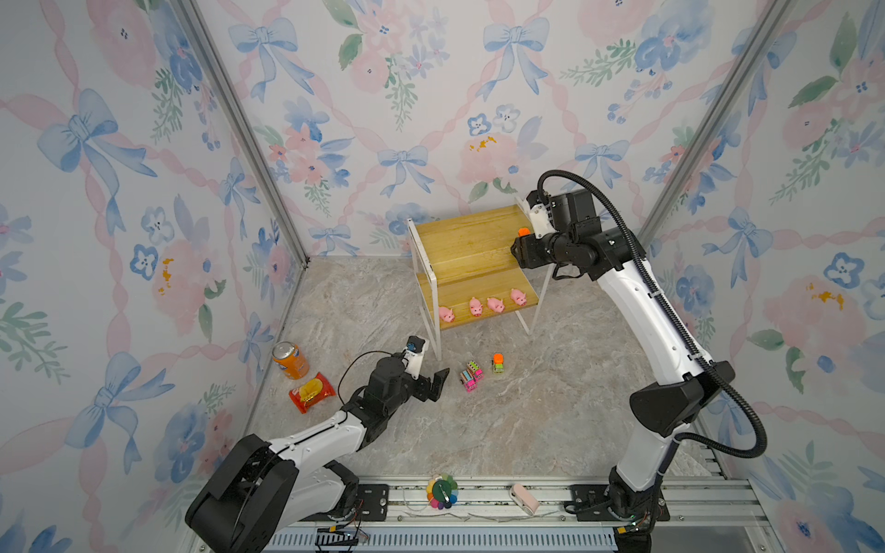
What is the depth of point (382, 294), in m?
1.125
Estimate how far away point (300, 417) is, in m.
0.872
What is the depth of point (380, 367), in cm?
67.1
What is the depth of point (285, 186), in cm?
103.0
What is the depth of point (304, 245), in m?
1.217
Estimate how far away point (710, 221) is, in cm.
90.7
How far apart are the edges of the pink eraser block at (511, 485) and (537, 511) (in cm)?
7.4
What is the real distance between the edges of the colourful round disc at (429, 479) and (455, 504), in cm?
7.4
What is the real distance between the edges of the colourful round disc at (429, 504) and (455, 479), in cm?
7.4
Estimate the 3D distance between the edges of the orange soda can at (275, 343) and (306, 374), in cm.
11.6
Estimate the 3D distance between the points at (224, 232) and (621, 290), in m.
0.877
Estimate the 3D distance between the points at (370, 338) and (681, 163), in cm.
101.3
